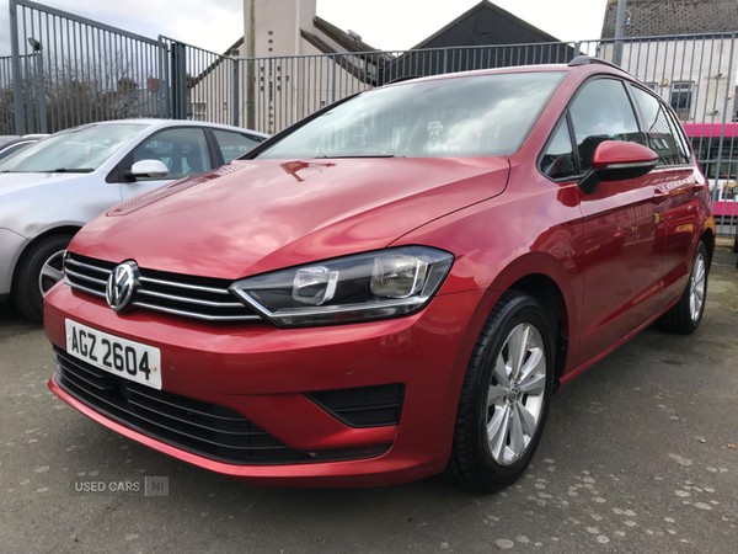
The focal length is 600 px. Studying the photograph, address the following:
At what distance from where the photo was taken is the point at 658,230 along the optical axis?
293 centimetres

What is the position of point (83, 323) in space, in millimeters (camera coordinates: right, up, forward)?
(-907, -146, 1899)

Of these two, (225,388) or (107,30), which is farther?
(107,30)

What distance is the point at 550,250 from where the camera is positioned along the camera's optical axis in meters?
2.04

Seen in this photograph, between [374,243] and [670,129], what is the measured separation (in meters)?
2.88

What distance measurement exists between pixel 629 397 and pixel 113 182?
3.54 metres

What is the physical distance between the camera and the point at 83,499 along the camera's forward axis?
6.39 ft

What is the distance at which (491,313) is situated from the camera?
5.97 ft

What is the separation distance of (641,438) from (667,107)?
8.01ft

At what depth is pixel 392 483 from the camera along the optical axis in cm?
167

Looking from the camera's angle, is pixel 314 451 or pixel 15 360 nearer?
pixel 314 451

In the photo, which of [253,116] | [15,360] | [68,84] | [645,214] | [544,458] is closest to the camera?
[544,458]

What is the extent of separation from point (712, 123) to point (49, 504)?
11.5 meters

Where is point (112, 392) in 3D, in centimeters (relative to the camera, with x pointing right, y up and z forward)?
(-81, -36, 189)

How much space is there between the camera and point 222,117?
12.0 meters

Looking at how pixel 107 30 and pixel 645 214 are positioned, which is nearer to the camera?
pixel 645 214

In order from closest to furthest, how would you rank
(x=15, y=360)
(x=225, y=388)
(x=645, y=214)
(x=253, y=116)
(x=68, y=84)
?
1. (x=225, y=388)
2. (x=645, y=214)
3. (x=15, y=360)
4. (x=68, y=84)
5. (x=253, y=116)

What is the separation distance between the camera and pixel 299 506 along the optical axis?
1910mm

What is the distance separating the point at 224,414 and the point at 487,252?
884 mm

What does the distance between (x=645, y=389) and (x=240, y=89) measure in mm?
10392

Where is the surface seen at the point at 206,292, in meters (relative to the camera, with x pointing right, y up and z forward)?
(-0.45, -0.04, 1.66)

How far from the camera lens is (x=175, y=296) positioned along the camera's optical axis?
1.71m

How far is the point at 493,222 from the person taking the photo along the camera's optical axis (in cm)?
186
